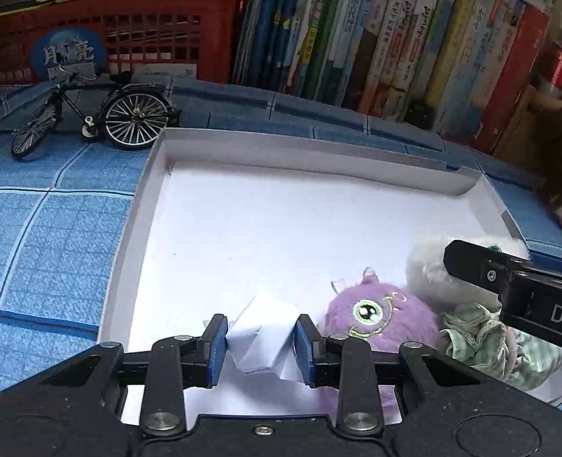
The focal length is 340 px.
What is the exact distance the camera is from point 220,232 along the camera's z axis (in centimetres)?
22.6

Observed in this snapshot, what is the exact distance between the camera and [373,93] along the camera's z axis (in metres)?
0.394

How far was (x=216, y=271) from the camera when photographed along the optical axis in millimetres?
206

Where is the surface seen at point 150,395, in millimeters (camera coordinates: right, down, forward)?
(-29, 38, 65)

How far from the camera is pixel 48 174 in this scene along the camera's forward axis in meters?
0.235

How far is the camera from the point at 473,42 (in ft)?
1.094

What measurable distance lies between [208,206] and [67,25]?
10.51 inches

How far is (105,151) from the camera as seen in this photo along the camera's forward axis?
0.268 metres

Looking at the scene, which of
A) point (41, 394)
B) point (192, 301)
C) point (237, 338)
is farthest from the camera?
point (192, 301)

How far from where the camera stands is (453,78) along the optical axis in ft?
1.237

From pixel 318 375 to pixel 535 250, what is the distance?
0.321 m

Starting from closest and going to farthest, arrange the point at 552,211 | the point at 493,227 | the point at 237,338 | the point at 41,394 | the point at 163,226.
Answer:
the point at 41,394 → the point at 237,338 → the point at 163,226 → the point at 493,227 → the point at 552,211

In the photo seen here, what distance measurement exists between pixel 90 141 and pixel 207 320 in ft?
0.694

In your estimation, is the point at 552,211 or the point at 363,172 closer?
the point at 363,172

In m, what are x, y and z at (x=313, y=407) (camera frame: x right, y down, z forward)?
(0.018, 0.092, 0.158)

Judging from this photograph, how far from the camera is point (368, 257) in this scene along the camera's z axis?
237 mm

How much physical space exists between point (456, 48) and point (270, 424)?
0.456 m

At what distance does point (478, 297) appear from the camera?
15.9 centimetres

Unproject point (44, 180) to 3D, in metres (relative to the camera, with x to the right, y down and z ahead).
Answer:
(-0.195, -0.042, 0.230)

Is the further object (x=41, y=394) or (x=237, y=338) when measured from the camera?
(x=237, y=338)

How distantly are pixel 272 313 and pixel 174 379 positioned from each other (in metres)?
0.068

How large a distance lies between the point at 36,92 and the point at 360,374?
41.3cm

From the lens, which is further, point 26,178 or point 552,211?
point 552,211
